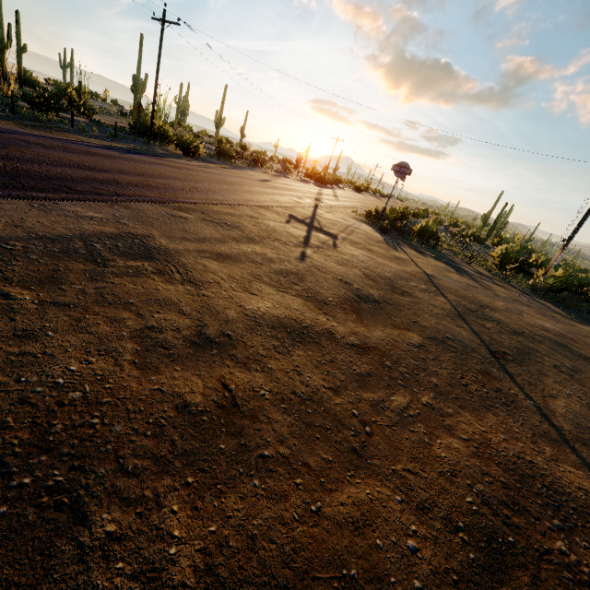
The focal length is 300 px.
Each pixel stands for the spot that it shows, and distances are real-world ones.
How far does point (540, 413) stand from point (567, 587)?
11.6 ft

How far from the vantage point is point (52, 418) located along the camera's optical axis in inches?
97.7

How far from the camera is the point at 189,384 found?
328 cm

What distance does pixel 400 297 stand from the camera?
8.94 metres

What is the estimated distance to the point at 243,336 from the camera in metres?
4.43

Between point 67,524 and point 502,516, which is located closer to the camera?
point 67,524

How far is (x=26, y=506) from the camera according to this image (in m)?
1.98

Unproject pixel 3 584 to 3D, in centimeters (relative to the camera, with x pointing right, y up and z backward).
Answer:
(-165, -164, -167)

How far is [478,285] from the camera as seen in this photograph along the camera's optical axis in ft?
47.3

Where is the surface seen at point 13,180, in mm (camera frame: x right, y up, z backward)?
(-6239, 2543, -6535)

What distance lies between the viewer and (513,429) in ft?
16.0

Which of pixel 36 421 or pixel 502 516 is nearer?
pixel 36 421

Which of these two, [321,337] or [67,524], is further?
[321,337]

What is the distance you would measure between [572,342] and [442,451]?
1061 cm

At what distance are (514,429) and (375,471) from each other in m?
3.20

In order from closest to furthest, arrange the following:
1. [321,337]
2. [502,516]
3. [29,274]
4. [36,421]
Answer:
[36,421], [502,516], [29,274], [321,337]

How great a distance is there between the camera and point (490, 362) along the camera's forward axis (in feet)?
22.8

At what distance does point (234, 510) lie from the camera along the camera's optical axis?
94.3 inches

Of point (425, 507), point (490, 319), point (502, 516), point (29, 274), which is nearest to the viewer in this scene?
point (425, 507)

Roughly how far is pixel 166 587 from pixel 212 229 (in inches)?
305

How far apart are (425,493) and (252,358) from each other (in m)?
2.56

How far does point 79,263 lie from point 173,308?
1728 millimetres

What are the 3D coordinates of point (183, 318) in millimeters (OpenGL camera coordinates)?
(-1605, -340, -4262)
